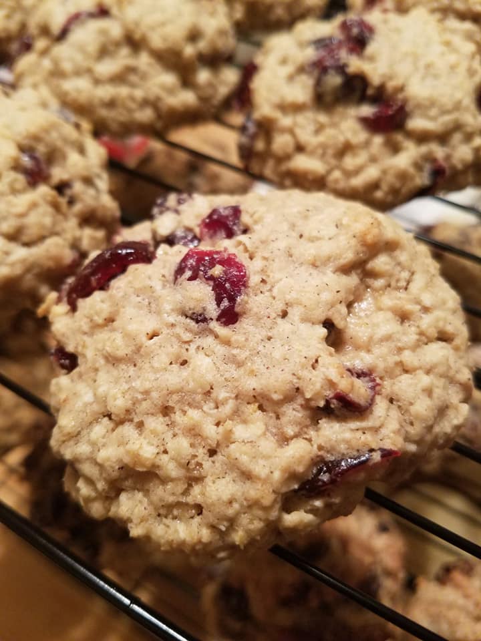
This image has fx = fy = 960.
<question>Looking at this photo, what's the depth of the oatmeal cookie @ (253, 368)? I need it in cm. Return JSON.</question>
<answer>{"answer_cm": 13.5}</answer>
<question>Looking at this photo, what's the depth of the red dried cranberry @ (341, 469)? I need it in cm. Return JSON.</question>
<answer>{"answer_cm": 13.2}</answer>
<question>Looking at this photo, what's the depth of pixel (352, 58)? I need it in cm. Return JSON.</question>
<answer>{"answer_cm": 17.3}</answer>
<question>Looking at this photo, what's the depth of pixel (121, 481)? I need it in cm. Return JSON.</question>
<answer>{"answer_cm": 13.7}</answer>
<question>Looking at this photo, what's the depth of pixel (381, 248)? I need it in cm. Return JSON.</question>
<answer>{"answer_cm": 14.4}</answer>
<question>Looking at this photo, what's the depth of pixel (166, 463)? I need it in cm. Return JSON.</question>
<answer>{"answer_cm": 13.3}</answer>
